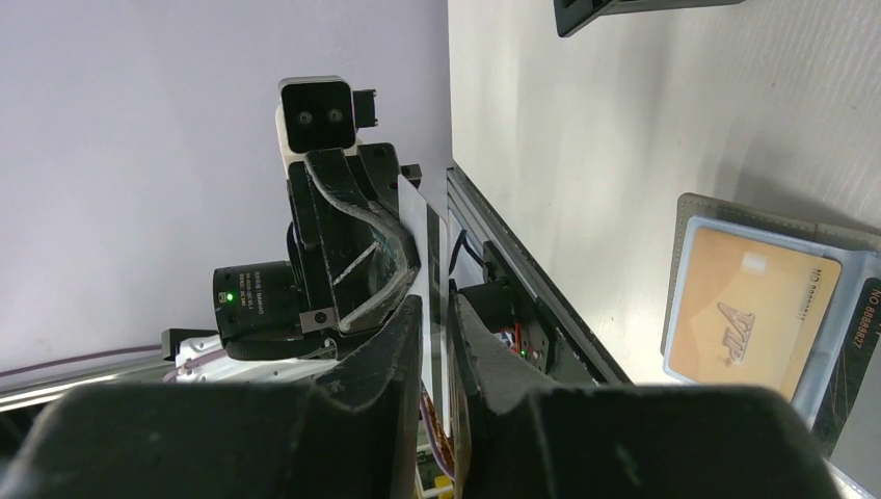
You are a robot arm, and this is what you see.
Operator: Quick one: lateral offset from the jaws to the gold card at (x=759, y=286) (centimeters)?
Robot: Right: 14.1 centimeters.
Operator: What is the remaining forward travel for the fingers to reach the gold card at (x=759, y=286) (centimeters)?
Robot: 2.9 centimeters.
